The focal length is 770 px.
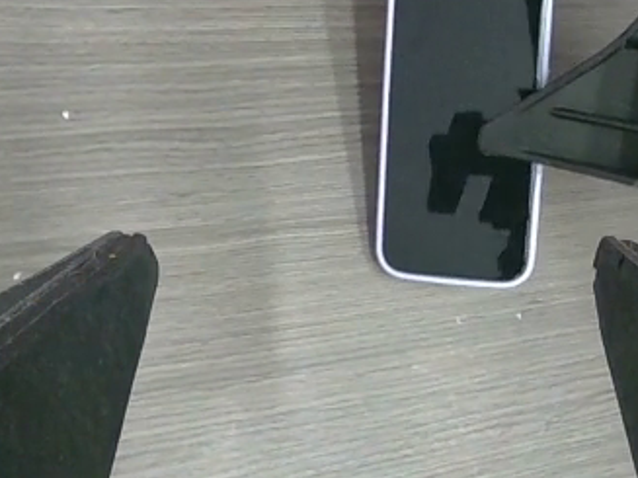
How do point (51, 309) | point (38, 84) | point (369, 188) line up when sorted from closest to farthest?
point (51, 309), point (38, 84), point (369, 188)

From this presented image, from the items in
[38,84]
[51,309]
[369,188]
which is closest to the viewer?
[51,309]

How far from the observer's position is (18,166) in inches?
13.41

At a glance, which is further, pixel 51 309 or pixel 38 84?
pixel 38 84

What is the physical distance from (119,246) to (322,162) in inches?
9.48

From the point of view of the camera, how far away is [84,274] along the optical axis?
124 millimetres

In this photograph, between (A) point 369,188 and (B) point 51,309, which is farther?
(A) point 369,188

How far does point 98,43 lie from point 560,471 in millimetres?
306

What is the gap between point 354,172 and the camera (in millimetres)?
378

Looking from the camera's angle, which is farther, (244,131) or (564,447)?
(564,447)

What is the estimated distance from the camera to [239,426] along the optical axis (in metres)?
0.353

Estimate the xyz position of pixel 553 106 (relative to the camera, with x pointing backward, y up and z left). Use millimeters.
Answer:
(-322, 58, -102)

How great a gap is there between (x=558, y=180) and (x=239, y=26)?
7.39 inches

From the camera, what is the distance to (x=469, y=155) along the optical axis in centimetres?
36.4

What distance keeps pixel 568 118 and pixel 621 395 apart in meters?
0.209

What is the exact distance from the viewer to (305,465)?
359mm

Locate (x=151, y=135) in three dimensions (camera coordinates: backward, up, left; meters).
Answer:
(-0.356, 0.048, 0.076)

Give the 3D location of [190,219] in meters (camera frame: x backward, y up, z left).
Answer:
(-0.356, 0.010, 0.058)

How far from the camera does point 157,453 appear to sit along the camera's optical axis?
34.4 centimetres

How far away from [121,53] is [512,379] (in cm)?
24.7

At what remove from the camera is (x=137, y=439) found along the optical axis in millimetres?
342

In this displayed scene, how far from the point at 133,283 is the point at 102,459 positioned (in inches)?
1.20

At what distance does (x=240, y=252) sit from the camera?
36.1 cm
